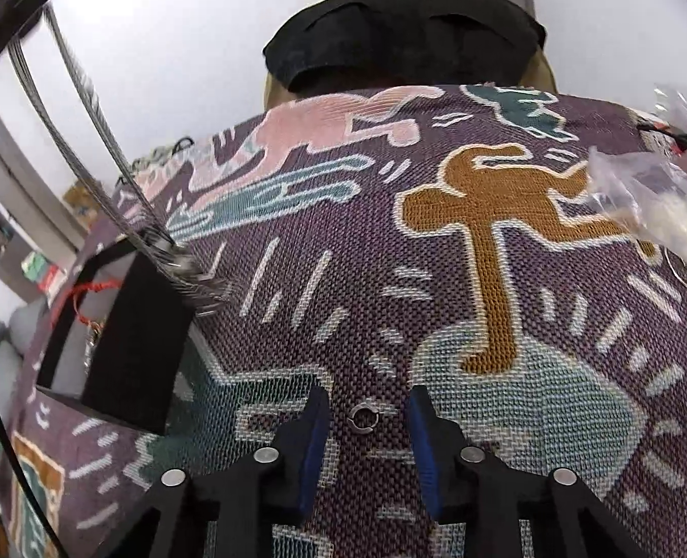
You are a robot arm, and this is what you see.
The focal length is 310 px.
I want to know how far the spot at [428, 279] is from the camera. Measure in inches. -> About 6.2 in.
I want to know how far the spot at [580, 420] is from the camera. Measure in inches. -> About 3.5 in.
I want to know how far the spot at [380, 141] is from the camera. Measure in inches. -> About 10.5 in.
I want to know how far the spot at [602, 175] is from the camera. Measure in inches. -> About 5.0 in.
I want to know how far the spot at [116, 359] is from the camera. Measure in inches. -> About 5.0 in.
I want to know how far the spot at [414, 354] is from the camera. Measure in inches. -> About 5.3 in.
